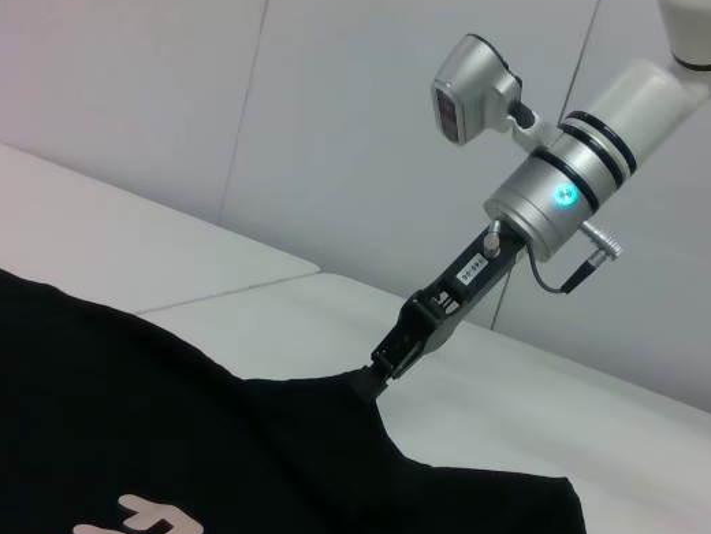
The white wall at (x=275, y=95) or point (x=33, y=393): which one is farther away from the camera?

white wall at (x=275, y=95)

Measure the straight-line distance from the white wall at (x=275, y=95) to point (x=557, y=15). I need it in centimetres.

31.3

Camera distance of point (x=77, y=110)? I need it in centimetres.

103.6

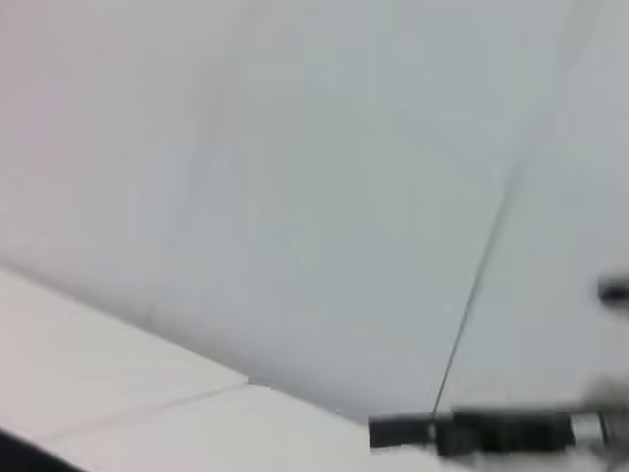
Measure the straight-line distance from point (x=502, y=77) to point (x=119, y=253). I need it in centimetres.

48.0

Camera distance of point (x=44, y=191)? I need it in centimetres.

101.6

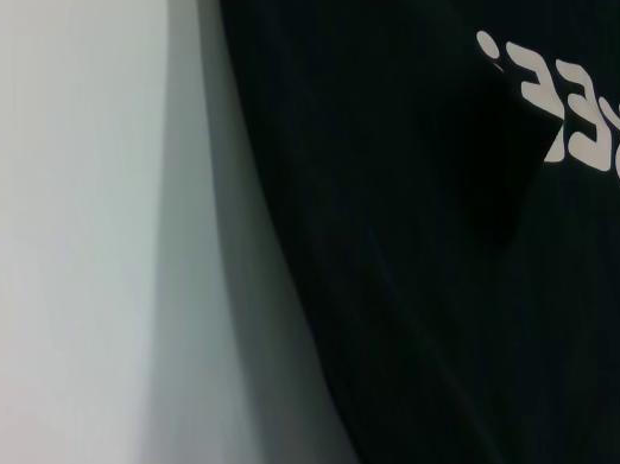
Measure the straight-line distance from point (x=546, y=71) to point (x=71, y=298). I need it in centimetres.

24.4

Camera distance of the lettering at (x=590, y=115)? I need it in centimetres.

34.3

